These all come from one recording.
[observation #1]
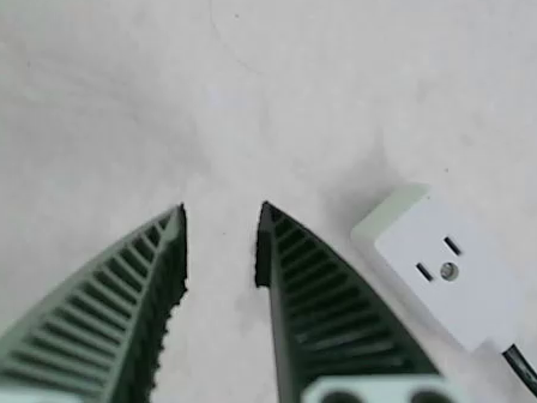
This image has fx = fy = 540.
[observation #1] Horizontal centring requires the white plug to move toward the left.
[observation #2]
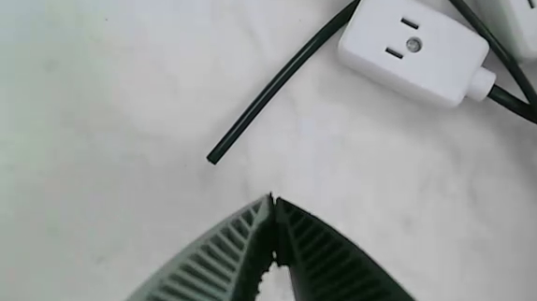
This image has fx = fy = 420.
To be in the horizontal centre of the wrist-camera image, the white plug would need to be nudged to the left.
